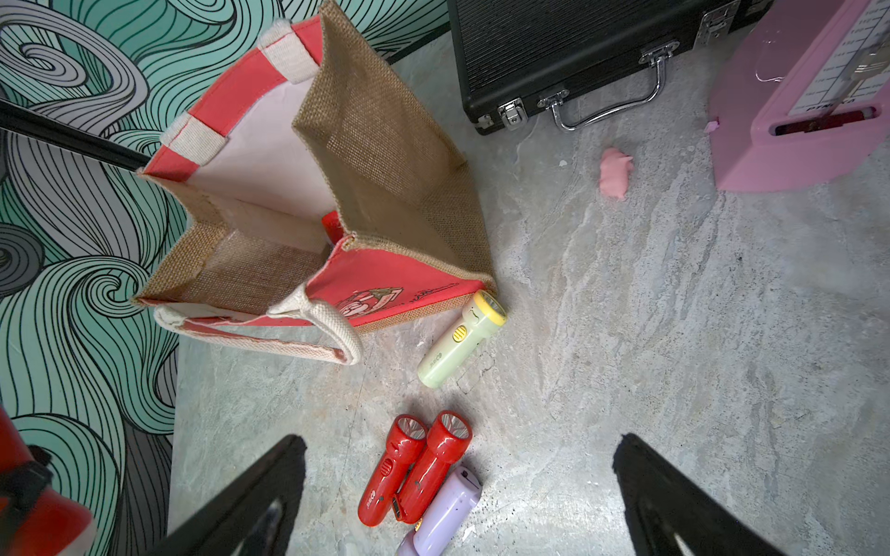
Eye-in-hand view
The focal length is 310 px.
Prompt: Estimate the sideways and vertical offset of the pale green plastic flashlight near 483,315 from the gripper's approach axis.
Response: right 3.2 centimetres, down 9.8 centimetres

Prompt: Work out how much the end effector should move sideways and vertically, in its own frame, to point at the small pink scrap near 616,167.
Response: right 16.4 centimetres, up 3.7 centimetres

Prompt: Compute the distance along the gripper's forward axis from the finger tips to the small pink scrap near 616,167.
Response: 26.8 centimetres

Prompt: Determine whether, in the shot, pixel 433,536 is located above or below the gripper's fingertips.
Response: below

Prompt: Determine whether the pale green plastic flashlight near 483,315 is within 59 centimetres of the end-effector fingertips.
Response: yes

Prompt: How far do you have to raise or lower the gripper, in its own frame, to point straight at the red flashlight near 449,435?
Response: down 20.6 centimetres

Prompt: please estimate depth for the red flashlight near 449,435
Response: 33.6 centimetres

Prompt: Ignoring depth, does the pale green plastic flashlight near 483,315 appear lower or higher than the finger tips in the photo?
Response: higher

